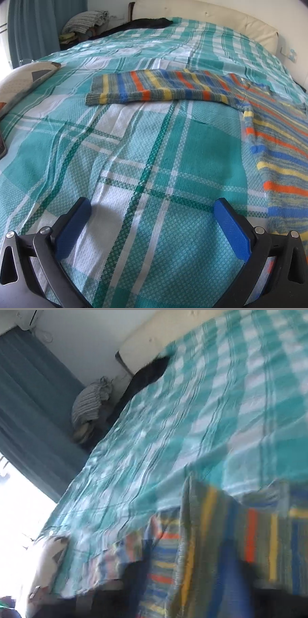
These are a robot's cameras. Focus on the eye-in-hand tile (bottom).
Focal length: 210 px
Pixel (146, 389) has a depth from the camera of 1.47 meters.
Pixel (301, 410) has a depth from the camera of 0.33 meters.
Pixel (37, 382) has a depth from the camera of 1.95 meters.
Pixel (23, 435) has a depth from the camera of 1.70 meters.
